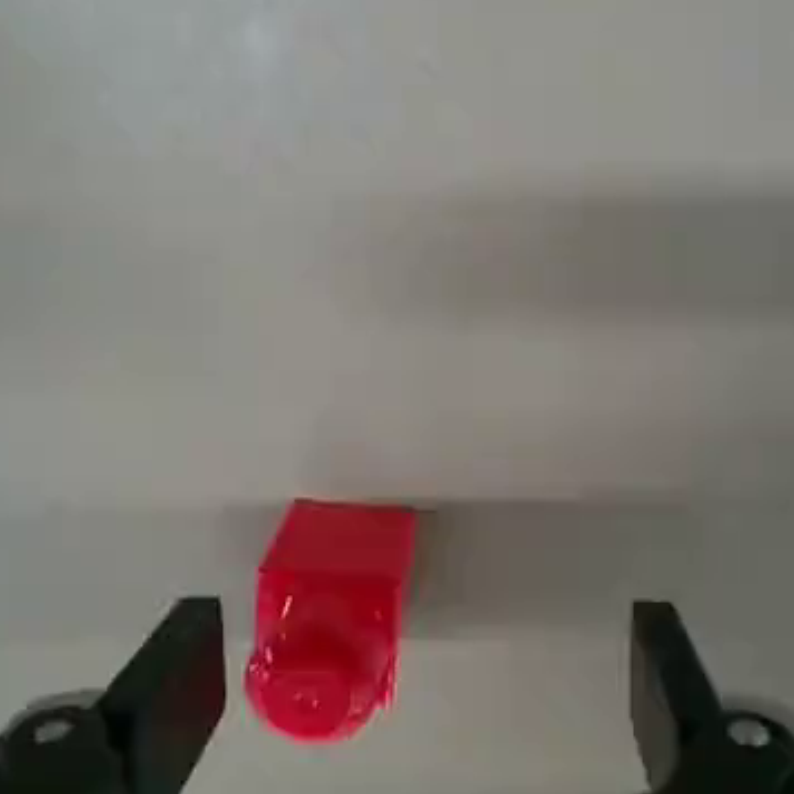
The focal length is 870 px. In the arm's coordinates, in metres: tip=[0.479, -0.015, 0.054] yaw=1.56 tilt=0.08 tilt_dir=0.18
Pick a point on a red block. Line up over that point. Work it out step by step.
Red block: pixel (331, 647)
Where the gripper would land: (443, 503)
Offset right in the picture ≈ -0.020 m
Offset up in the picture ≈ -0.010 m
Picture right, in the arm's axes = (cos(yaw), sin(yaw)) = (cos(1.56), sin(1.56)) = (0.011, 1.000)
Picture up, in the arm's axes = (-sin(yaw), cos(yaw)) = (-1.000, 0.011)
Move = offset right × picture right + offset up × picture up = -0.020 × (0.011, 1.000) + (-0.010) × (-1.000, 0.011) = (0.010, -0.020) m
New position = tip + move = (0.479, -0.015) + (0.010, -0.020) = (0.489, -0.035) m
Length of the move = √(0.010² + (-0.020)²) = 0.022 m
Already lined up (within 0.02 m)? 0.022 ≥ 0.02, so no
